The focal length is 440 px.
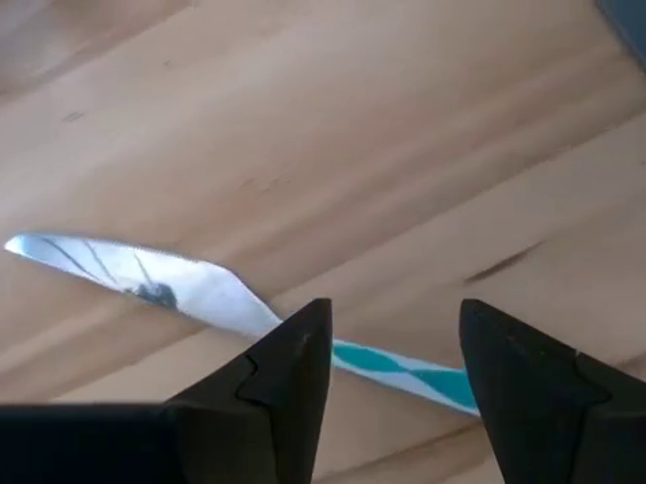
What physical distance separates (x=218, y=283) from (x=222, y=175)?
3.5 centimetres

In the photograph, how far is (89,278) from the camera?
0.498 ft

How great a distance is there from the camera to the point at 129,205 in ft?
0.499

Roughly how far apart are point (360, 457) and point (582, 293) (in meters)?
0.077

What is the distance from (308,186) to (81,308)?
87mm

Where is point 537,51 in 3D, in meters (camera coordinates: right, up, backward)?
(0.064, 0.057, -0.126)

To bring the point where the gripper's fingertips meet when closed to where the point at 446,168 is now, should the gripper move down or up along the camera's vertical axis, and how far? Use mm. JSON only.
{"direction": "up", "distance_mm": 42}

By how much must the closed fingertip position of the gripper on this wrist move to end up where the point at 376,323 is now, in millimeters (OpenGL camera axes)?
(-4, -4, -18)

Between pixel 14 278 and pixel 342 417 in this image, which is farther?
pixel 14 278

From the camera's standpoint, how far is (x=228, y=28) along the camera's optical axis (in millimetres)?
152

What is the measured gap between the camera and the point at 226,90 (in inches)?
5.87

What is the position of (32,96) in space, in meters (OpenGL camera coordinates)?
(-0.106, 0.054, -0.168)

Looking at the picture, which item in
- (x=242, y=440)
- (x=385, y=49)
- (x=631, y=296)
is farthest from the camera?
(x=385, y=49)

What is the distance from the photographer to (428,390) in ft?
0.390

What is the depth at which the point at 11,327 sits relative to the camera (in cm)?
15.7

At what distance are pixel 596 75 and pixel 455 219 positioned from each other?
0.193 ft

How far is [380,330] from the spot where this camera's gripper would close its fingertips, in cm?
1.9

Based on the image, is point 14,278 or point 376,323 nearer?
point 376,323

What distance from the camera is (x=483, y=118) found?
0.127 m

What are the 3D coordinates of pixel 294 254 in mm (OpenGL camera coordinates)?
(-9, -4, -136)

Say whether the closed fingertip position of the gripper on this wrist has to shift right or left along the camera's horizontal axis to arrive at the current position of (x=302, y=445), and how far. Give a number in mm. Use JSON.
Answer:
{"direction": "left", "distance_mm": 23}

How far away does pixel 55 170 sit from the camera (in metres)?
0.161

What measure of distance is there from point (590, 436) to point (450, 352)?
6.7 centimetres

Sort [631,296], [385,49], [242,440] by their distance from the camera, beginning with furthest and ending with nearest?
[385,49] > [631,296] > [242,440]

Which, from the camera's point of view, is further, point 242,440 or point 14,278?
point 14,278

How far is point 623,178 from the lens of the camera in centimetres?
11.5

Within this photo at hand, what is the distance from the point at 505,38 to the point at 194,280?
4.82 inches
